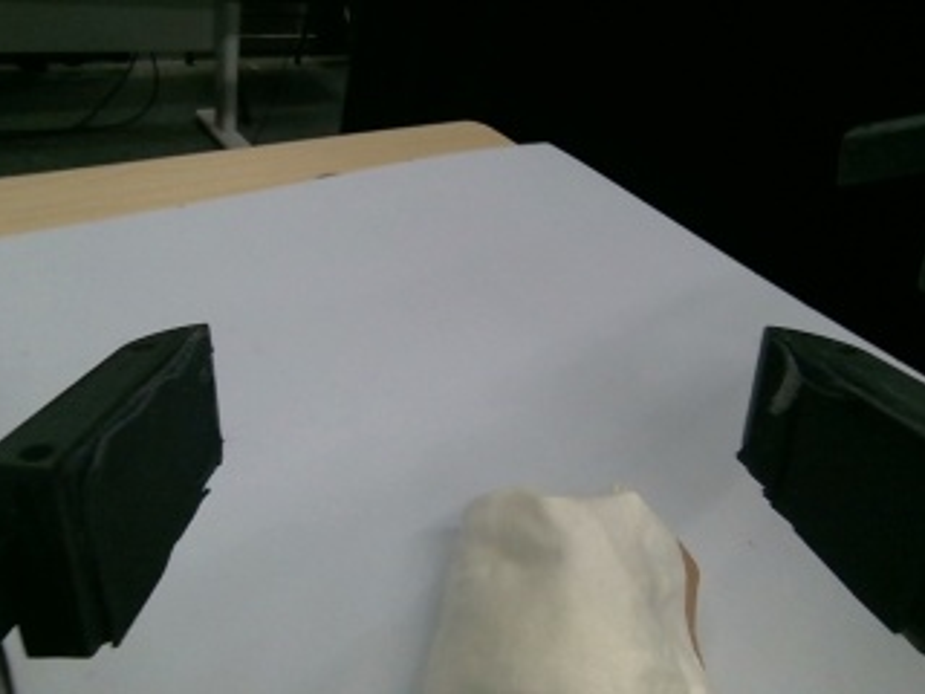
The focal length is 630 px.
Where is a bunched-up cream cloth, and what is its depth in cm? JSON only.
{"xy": [565, 614], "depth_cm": 19.8}
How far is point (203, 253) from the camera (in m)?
0.38
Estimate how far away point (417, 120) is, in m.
1.48
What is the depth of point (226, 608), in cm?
23.2
